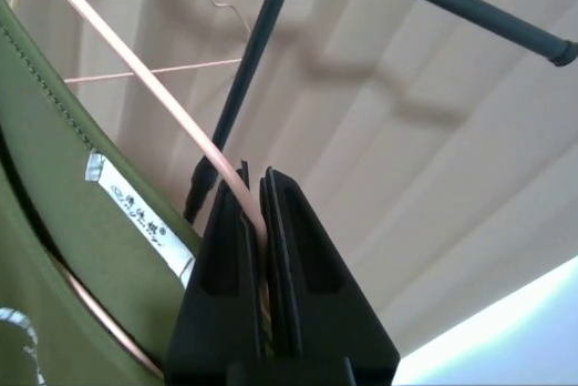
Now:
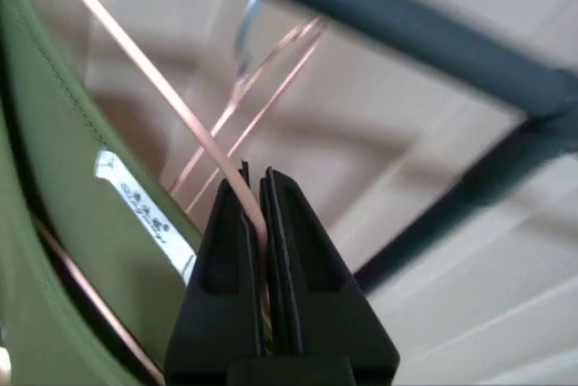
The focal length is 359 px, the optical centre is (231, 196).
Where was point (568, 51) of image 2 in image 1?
out of view
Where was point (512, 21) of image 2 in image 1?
out of view
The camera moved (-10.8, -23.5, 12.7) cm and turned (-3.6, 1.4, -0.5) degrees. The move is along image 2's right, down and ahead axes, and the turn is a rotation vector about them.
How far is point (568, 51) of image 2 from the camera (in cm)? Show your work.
Match in image 1: out of view, so can't triangulate
Depth by eye ≈ 31.1 cm
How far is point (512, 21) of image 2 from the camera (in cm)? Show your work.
Match in image 1: out of view, so can't triangulate
Depth by eye ≈ 29.4 cm
